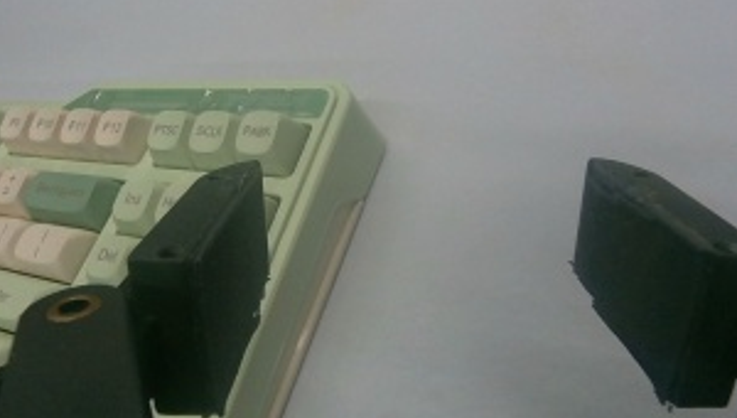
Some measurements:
From this vantage point, how far off is the spot at pixel 183,13 (cm)? No need to be exact. Write numbers in words. thirty-one centimetres
Give me the depth of the keyboard located at 50,202. In cm, please. No need to be exact. Write numbers in words. nineteen centimetres
How far does the spot at pixel 492,347 lie from the point of view of this shot (cm)? No need to be exact. Write numbers in words. fifteen centimetres
Between the spot at pixel 445,153 and the spot at pixel 283,6, which is nearer the lens? the spot at pixel 445,153
The spot at pixel 549,126 is how far from the camera (cm)? No need to be exact. Write numbers in words. eighteen centimetres
